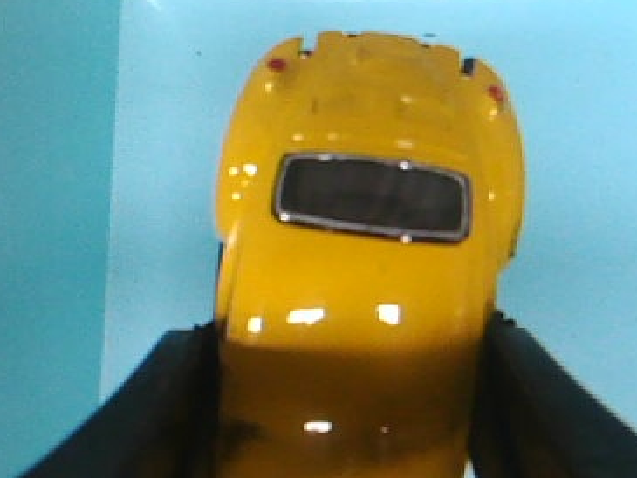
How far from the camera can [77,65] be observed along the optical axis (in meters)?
0.290

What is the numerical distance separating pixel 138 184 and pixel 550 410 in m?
0.246

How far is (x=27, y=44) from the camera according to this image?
0.255 metres

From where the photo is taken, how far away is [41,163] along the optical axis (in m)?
0.263

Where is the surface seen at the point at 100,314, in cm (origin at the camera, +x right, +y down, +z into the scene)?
(-7.7, 2.6, 30.7)

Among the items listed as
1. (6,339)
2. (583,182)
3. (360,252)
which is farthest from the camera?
(583,182)

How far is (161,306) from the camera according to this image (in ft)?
1.019

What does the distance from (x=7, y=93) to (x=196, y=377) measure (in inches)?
6.52

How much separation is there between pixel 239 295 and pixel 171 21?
234mm

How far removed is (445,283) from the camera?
0.114m

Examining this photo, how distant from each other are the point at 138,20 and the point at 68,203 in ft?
0.284

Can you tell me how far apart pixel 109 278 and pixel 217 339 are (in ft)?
0.668

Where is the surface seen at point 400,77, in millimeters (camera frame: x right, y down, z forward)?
(12, -24, 126)

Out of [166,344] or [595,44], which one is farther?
[595,44]

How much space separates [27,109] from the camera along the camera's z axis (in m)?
0.255

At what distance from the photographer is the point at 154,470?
0.091 metres

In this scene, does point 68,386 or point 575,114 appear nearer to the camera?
point 68,386

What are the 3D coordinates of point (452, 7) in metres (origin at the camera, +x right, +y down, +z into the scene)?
(0.050, -0.087, 0.316)

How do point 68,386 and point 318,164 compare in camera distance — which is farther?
point 68,386

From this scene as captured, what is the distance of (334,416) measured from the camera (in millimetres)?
115

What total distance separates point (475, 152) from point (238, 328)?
0.041 meters

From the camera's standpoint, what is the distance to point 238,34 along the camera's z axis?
32.3 centimetres

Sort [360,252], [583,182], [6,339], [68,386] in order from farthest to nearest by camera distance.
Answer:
[583,182], [68,386], [6,339], [360,252]
